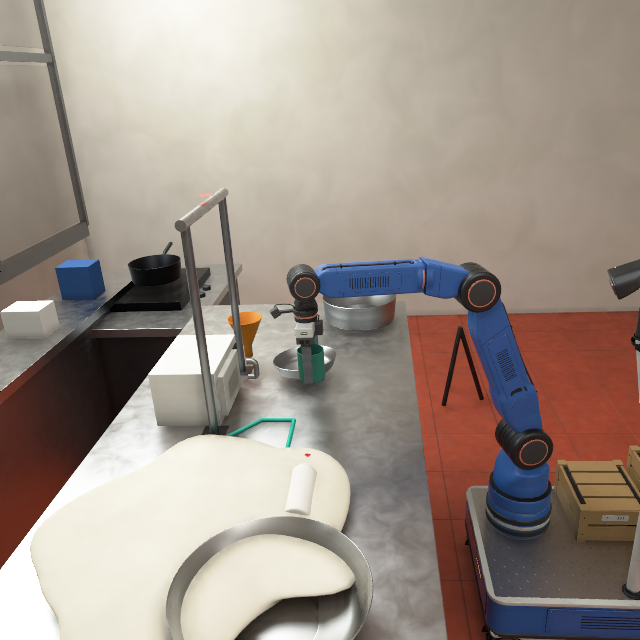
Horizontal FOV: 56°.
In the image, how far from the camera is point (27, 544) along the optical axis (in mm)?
1241

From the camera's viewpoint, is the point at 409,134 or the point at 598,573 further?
the point at 409,134

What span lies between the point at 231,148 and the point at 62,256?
55.79 inches

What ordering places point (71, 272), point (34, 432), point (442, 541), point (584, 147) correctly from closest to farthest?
point (34, 432) → point (442, 541) → point (71, 272) → point (584, 147)

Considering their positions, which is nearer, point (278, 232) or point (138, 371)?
point (138, 371)

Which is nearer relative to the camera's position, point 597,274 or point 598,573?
point 598,573

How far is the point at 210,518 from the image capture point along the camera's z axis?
118.4 cm

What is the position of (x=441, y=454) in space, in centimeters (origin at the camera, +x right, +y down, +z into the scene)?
(58.6, 64.9, 287.4)

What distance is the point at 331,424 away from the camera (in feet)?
5.257

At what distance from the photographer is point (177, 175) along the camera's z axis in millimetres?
4287

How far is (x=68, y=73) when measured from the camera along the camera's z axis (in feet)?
13.402

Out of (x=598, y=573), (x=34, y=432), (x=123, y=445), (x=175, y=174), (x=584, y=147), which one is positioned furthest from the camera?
(x=175, y=174)

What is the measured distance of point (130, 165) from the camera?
4289mm

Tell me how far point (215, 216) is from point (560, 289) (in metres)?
2.586

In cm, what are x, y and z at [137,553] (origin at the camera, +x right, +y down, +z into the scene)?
(-34.3, 43.9, 112.0)

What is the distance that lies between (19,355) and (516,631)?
76.29 inches

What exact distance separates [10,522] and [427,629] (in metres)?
1.638

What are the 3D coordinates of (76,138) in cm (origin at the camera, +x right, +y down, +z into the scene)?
(-173.8, -129.5, 424.9)

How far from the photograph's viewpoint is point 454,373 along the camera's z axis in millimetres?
3632

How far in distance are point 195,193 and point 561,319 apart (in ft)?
9.199

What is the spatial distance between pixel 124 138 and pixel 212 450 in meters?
3.401

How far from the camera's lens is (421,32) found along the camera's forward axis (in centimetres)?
380.1

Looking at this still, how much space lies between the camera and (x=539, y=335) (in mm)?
4072
